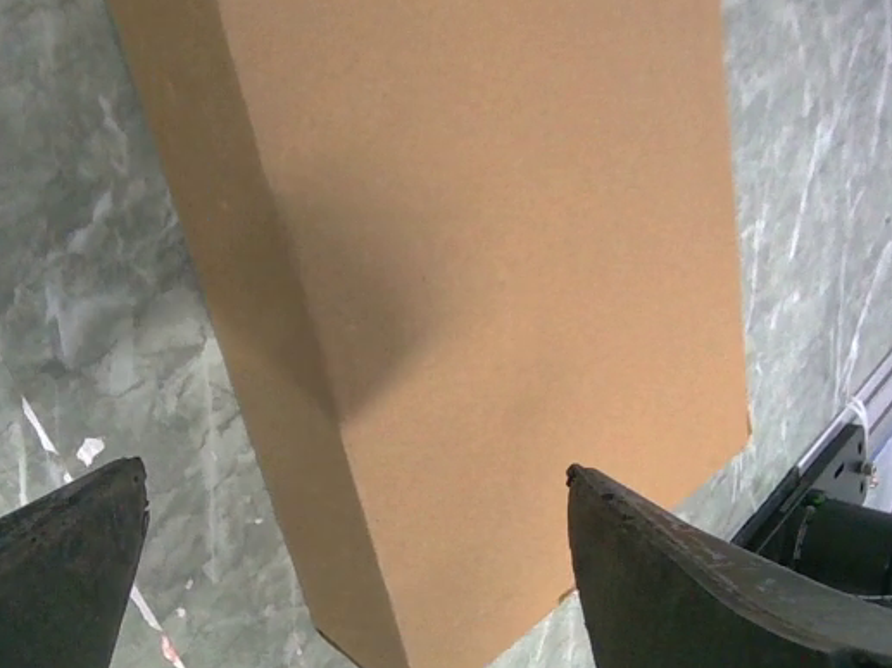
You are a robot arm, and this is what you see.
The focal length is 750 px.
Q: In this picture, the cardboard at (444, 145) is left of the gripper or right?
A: Right
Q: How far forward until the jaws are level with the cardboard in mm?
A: 84 mm
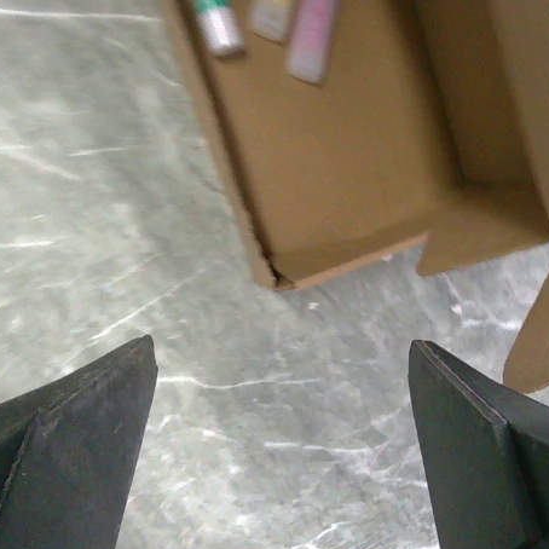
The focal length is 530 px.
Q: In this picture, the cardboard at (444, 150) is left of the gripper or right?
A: Right
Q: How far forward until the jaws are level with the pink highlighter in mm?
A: 263 mm
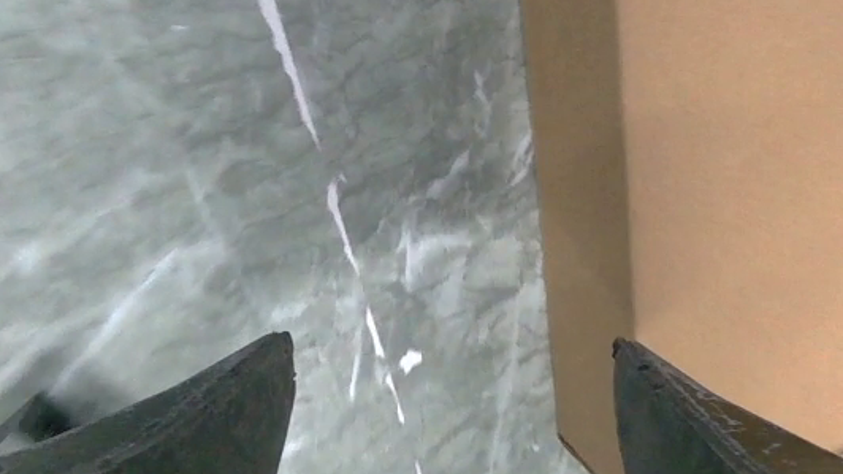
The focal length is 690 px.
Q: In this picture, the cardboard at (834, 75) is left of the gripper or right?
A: Right
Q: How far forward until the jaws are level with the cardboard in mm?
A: 75 mm
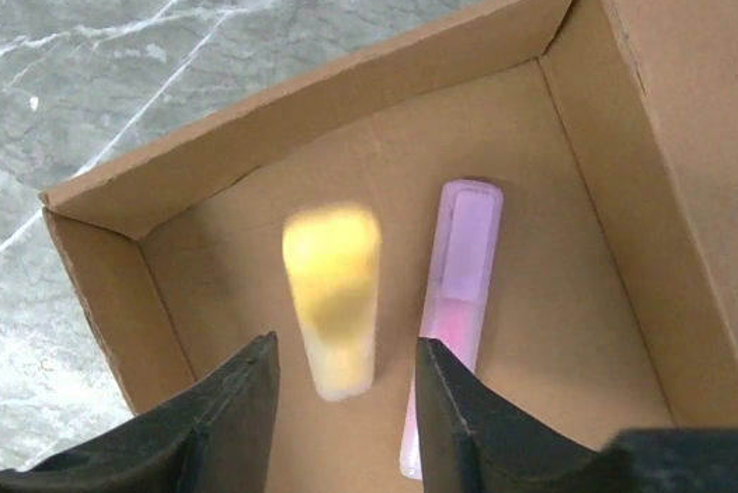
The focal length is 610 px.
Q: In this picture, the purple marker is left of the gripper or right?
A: Right
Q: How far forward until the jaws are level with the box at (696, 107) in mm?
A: 76 mm
